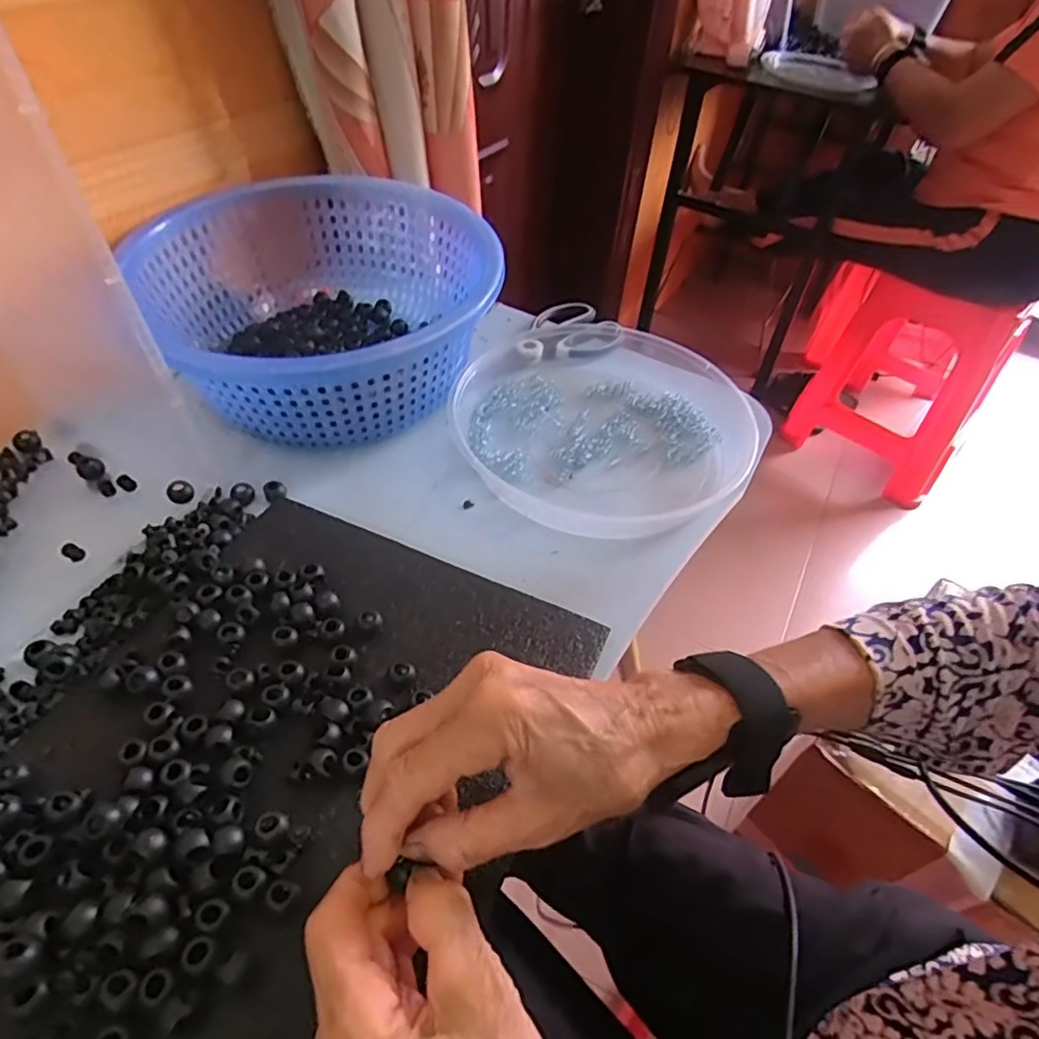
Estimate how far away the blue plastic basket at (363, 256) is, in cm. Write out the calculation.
Endpoints: (115, 261), (506, 261)
Actual span ≈ 31.1 cm
Span in pixels = 506 − 115 = 391 px
Focal length ≈ 630 px
Depth = focal length × actual span / span in pixels = 630 × 31.1 / 391 = 50.1 cm
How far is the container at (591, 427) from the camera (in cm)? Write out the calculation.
Endpoints: (452, 429), (768, 429)
Actual span ≈ 25.3 cm
Span in pixels = 768 − 452 = 316 px
Depth = focal length × actual span / span in pixels = 630 × 25.3 / 316 = 50.4 cm
